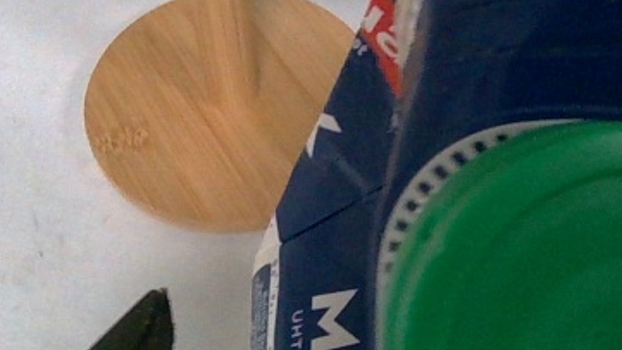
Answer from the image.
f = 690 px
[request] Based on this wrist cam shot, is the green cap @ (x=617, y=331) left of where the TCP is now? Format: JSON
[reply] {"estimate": false}
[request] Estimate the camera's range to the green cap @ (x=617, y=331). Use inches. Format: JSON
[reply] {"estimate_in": 1.9}
